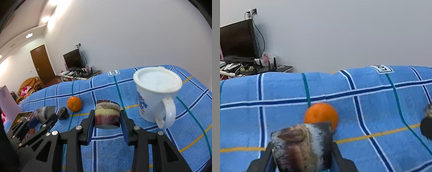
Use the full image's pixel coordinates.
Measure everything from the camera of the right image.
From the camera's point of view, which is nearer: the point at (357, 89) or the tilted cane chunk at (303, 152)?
tilted cane chunk at (303, 152)

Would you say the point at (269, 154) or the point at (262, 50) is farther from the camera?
point at (262, 50)

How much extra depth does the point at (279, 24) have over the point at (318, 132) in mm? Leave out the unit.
1310

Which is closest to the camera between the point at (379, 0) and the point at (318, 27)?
point at (379, 0)

